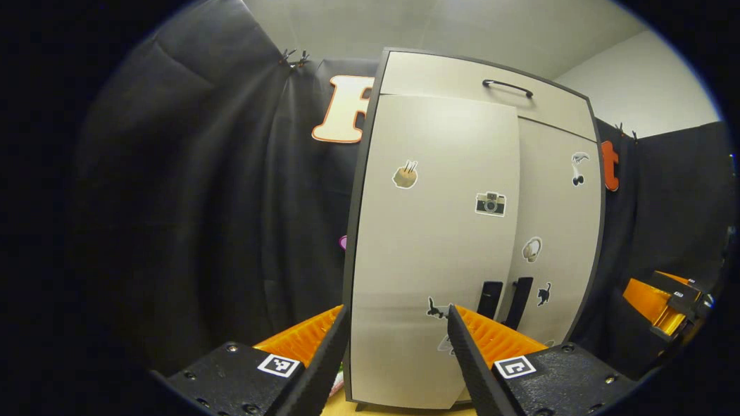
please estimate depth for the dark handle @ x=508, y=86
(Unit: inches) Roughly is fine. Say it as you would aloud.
fourteen inches
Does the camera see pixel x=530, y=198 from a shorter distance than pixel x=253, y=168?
yes
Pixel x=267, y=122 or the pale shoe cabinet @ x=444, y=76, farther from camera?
pixel x=267, y=122
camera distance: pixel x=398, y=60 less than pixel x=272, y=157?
yes
